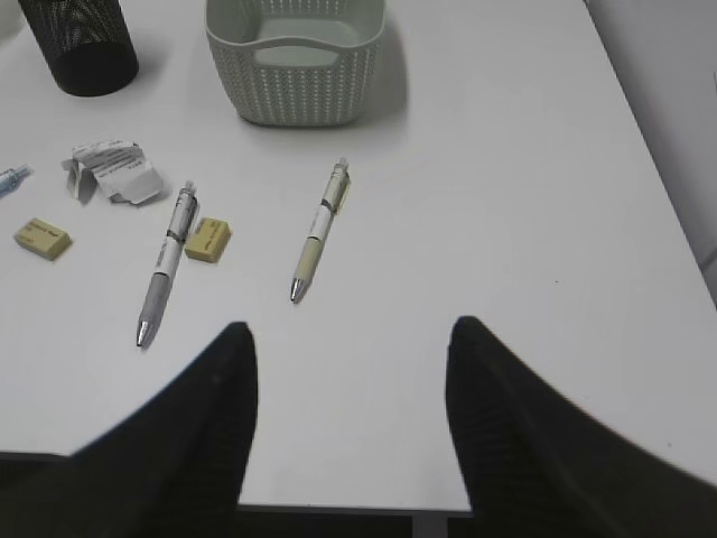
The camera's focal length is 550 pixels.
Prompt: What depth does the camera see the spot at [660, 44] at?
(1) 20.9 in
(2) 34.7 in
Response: 1

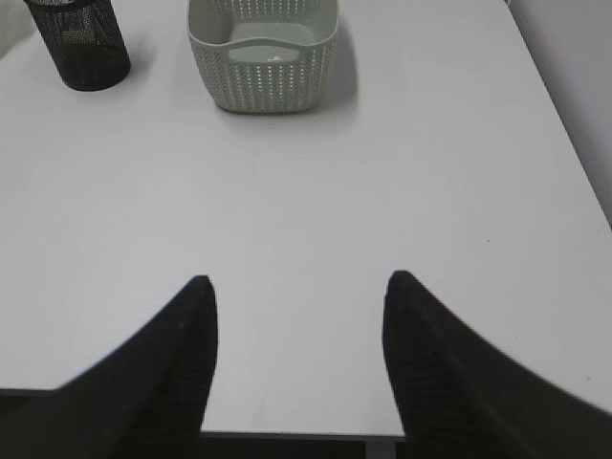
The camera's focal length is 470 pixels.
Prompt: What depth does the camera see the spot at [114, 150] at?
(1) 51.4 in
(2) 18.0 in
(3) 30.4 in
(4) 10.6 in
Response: 2

